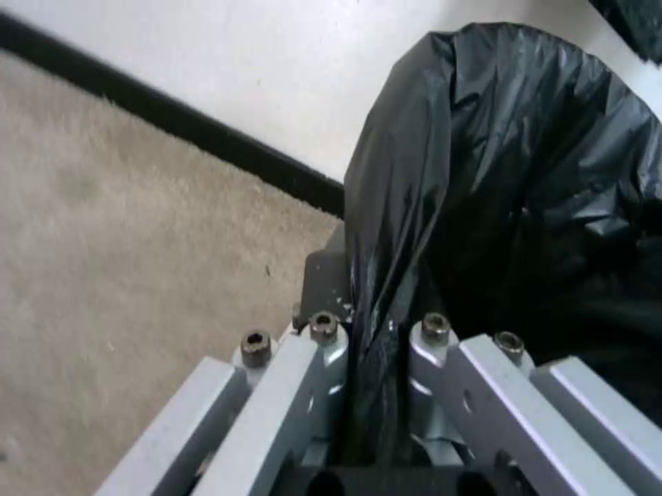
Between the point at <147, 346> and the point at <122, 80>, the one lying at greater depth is the point at <122, 80>.
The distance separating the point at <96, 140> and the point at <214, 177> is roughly 17.5cm.
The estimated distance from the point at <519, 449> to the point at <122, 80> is 63.4cm.
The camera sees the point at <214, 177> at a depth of 56.2cm.
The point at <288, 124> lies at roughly 54.0cm from the camera.
